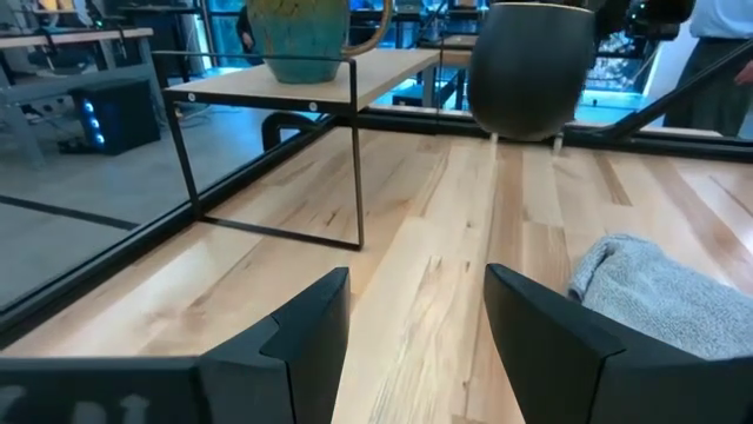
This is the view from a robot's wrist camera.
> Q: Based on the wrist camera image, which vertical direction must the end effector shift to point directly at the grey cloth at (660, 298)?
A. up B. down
B.
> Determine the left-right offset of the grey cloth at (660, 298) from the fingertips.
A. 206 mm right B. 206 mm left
A.
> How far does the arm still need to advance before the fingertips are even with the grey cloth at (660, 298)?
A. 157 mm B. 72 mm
A.
